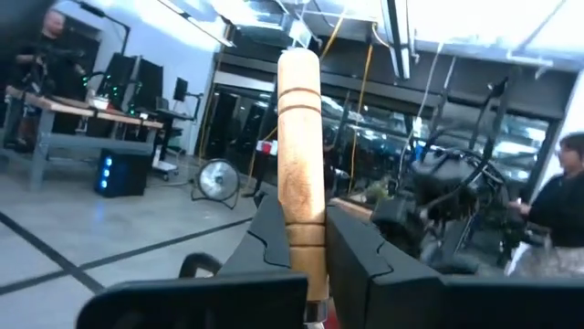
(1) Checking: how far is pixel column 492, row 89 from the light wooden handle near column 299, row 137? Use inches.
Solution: about 94.5 inches
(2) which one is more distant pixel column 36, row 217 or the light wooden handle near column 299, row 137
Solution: pixel column 36, row 217
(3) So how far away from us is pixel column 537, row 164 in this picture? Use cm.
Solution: about 393.9 centimeters
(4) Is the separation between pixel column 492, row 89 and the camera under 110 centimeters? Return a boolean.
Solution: false
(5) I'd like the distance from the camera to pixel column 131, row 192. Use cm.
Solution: about 323.1 centimeters
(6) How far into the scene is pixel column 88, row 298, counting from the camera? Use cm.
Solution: about 159.6 centimeters
